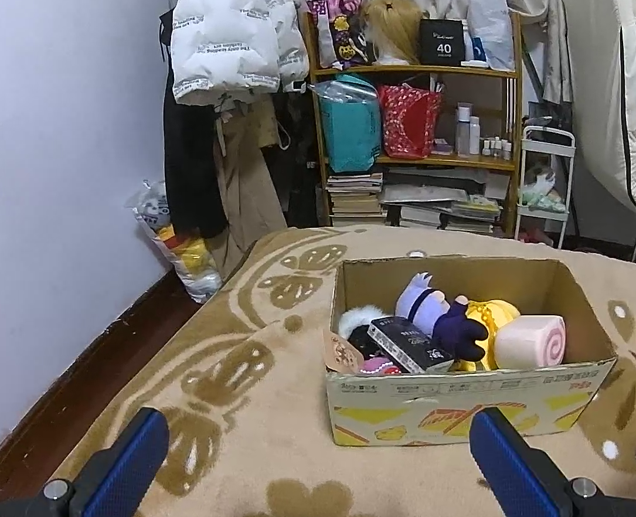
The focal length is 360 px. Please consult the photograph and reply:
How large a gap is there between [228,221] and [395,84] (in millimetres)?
753

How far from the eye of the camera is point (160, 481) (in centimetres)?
28.0

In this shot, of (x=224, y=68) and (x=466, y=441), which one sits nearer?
(x=466, y=441)

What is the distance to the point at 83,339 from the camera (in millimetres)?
1014

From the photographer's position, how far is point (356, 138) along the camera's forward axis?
1.16 metres

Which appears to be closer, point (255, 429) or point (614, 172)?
point (255, 429)

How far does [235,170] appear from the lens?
120.2cm

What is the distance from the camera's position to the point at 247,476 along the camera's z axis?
277 mm

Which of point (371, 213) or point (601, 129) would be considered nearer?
point (601, 129)

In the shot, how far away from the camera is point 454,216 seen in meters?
1.26

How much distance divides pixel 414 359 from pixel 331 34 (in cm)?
111.1

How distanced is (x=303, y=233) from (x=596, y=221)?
1.39 meters

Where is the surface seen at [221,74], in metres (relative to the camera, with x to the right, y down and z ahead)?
(-0.242, -0.477, 0.816)

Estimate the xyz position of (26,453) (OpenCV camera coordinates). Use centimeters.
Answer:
(-91.0, 55.6, 71.5)

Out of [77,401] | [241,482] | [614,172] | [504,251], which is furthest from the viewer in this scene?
[77,401]

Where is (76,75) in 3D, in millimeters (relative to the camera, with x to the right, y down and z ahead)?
(-763, -619, 862)

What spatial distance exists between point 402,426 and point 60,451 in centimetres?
110.5

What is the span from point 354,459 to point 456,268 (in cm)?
21.2

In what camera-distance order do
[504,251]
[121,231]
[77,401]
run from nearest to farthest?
[504,251], [77,401], [121,231]

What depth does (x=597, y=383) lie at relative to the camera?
227 mm

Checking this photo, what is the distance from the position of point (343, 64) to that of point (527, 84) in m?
0.75

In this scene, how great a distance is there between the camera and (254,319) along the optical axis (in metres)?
0.50

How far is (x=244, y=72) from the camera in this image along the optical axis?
2.775 feet
